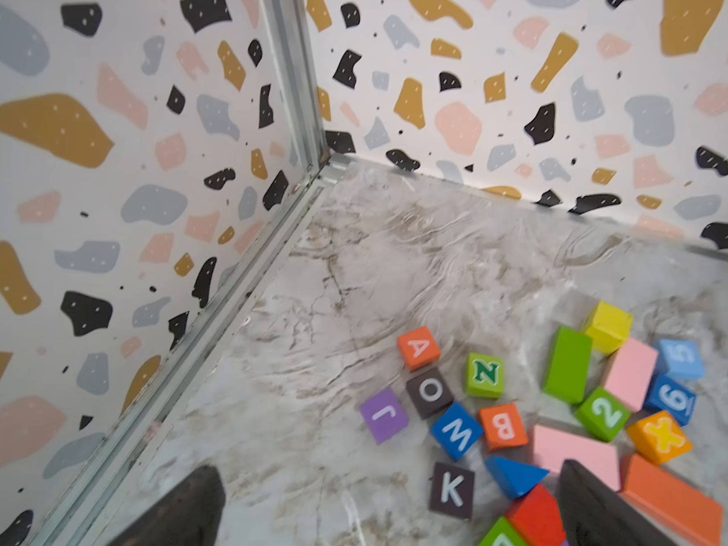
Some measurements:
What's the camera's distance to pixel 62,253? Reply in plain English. The camera is separated from pixel 62,253 by 26.8 cm.
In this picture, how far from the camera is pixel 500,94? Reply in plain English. Seen from the camera, pixel 500,94 lies at a depth of 35.2 cm.
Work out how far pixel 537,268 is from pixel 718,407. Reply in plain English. The estimated distance from pixel 718,407 to pixel 537,268 is 17.7 cm.
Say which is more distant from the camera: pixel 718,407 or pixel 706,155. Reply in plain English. Of the pair pixel 718,407 and pixel 706,155, the one farther out is pixel 706,155.
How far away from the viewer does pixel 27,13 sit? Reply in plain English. The distance between the lens and pixel 27,13 is 21.7 cm.
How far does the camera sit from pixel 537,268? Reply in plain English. As far as I can tell, pixel 537,268 is 34.1 cm from the camera.
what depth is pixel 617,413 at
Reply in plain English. The z-distance from the camera to pixel 617,413 is 24.0 cm.
